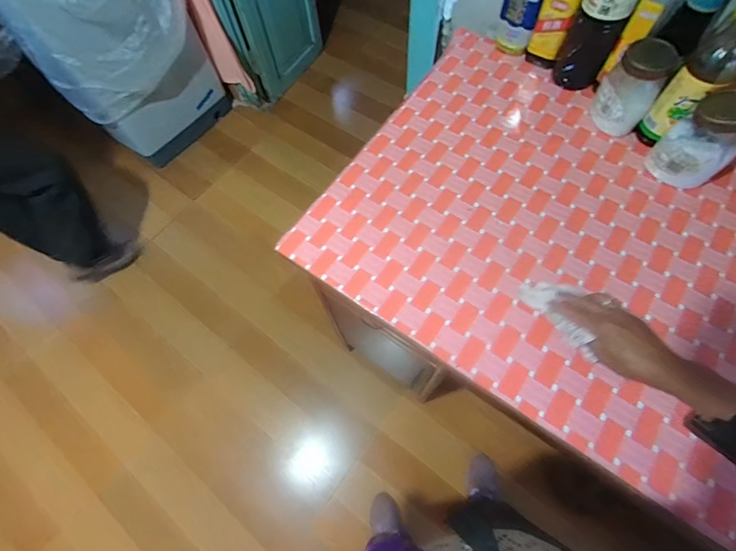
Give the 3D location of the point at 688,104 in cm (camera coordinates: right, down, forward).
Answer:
(48.4, -25.9, 56.4)

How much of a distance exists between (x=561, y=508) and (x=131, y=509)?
51.13 inches

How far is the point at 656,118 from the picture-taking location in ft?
2.045

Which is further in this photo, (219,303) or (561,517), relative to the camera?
(219,303)

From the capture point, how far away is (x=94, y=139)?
1769mm

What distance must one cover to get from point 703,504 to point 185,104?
1903 mm

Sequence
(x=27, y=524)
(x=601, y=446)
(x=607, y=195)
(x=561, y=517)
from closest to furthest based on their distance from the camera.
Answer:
(x=601, y=446) < (x=607, y=195) < (x=561, y=517) < (x=27, y=524)

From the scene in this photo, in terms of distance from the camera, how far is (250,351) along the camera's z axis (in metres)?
1.399

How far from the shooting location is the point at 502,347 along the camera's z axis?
1.785ft

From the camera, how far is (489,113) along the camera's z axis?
72.3 centimetres

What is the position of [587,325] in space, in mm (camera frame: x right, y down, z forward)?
(277, 63, 471)

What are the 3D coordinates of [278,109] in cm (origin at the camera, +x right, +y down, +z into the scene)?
(-43.0, -80.4, 180.1)

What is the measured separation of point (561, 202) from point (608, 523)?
917mm

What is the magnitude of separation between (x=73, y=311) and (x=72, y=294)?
0.073 metres

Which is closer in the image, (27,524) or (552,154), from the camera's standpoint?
(552,154)

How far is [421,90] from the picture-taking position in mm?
762

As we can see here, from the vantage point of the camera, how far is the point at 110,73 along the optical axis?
4.229 ft

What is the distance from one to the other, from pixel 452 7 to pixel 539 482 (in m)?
1.261

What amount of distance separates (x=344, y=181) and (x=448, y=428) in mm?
944

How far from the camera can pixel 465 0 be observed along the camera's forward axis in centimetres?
80.2

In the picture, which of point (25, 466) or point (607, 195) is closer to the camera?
point (607, 195)

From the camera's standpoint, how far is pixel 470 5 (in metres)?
0.804

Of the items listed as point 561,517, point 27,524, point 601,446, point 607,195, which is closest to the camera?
point 601,446
